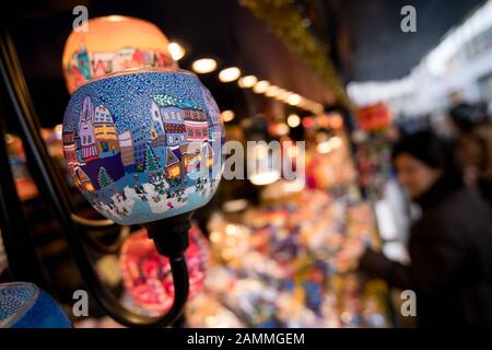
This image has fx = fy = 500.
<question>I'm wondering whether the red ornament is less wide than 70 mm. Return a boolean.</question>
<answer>False</answer>
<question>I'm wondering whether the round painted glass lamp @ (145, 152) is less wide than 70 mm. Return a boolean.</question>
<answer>False</answer>
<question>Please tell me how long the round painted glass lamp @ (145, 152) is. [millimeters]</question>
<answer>198 mm</answer>
